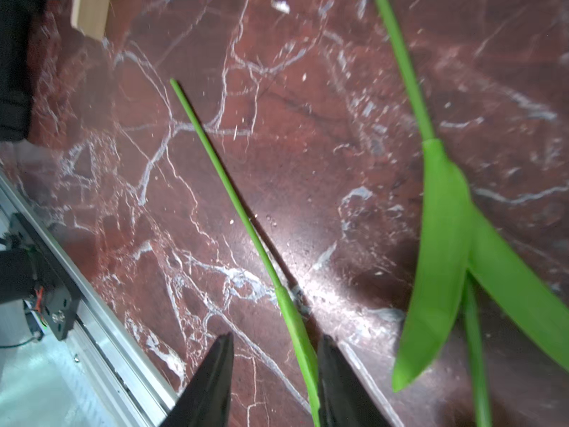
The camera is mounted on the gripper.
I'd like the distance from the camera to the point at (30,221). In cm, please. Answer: 32.9 cm
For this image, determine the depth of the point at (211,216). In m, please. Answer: 0.186 m
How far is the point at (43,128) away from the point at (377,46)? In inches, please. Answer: 16.4 in
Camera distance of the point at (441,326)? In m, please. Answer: 0.109 m
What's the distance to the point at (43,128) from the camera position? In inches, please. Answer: 12.0 in
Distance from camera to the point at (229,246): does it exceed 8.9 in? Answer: no
